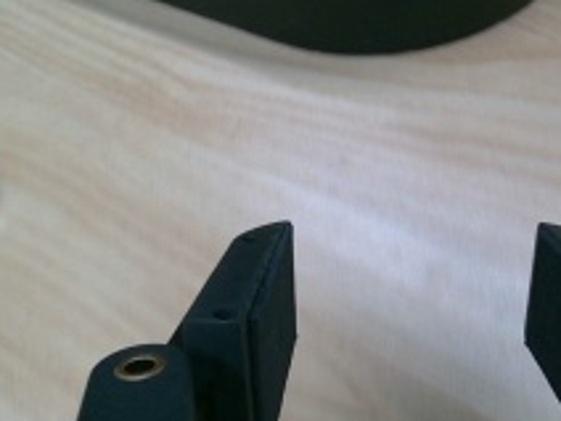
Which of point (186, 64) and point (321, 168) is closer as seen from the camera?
point (321, 168)

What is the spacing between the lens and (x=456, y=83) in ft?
0.594

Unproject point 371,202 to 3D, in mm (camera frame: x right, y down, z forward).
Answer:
(27, -2, 165)

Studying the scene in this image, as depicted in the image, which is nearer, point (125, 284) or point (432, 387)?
point (432, 387)

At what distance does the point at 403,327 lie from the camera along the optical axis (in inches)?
5.67

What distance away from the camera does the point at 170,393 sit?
6.6cm

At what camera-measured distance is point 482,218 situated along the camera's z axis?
6.08 inches

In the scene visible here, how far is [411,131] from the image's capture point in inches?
6.91

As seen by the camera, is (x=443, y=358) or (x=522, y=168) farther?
(x=522, y=168)

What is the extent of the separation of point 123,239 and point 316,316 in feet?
0.211

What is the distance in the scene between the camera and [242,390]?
75 mm

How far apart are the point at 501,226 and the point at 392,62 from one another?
7.0cm

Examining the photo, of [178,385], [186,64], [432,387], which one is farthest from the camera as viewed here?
[186,64]

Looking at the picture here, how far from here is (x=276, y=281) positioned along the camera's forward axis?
3.52 inches

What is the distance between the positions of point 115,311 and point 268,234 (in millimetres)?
83

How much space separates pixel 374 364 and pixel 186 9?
15.0 centimetres

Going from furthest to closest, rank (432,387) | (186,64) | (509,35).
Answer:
(186,64) → (509,35) → (432,387)

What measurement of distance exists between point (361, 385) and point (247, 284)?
0.069 metres

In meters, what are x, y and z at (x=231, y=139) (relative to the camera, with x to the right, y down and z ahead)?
(-0.015, -0.022, 0.189)

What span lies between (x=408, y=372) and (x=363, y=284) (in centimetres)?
2.7

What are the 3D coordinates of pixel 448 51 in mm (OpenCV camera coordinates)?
(56, -53, 189)

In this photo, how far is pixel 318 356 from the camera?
5.72 inches

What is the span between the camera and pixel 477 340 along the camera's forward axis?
0.451 ft
